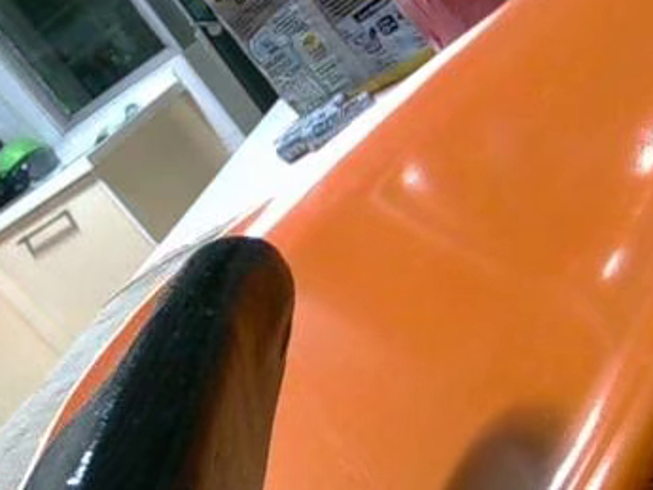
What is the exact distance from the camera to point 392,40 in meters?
0.438

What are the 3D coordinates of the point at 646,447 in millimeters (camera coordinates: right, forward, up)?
(28, 66, -18)

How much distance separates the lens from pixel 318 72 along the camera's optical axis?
1.562 ft

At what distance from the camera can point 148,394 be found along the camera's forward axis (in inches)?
2.64

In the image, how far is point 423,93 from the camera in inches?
9.14

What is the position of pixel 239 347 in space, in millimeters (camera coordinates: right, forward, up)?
(-9, 77, -10)

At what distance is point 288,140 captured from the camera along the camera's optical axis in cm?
45.1

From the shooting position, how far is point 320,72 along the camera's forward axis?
47.6 cm

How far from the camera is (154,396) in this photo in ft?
0.219

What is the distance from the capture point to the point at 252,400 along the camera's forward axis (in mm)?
80

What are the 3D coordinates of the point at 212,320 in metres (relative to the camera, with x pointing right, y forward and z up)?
(-0.011, 0.077, -0.007)

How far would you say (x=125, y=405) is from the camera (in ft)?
0.218
